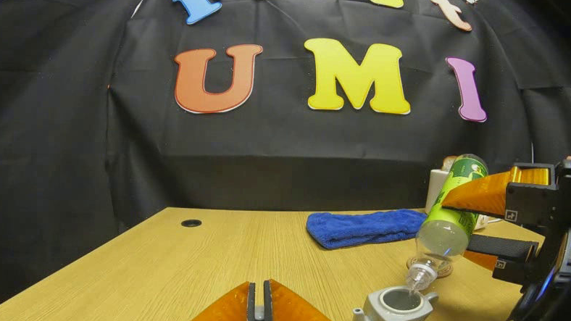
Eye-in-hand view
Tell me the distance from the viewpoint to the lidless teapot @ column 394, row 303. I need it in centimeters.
15.2
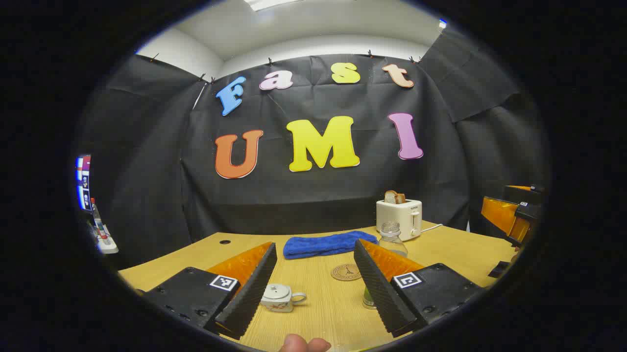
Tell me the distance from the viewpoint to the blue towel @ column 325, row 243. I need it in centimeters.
46.1
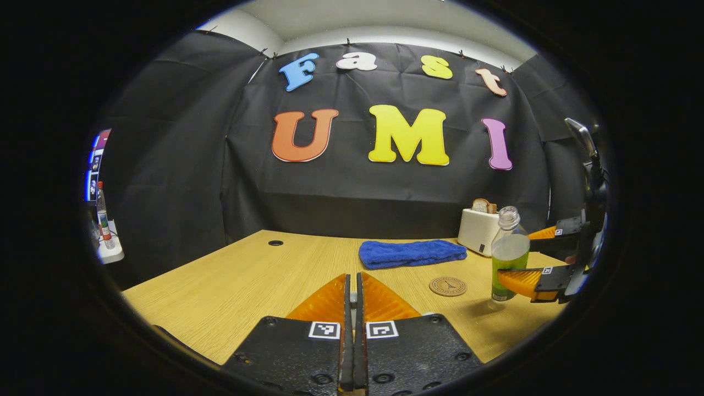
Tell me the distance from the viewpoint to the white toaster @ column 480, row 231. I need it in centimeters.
44.4
